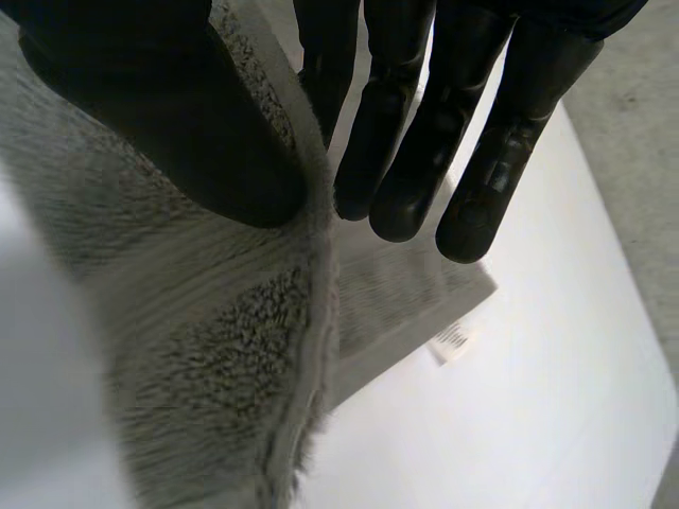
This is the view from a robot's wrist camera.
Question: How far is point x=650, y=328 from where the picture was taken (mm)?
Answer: Approximately 611 mm

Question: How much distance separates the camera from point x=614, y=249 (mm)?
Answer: Approximately 610 mm

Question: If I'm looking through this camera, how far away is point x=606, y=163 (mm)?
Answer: Approximately 610 mm

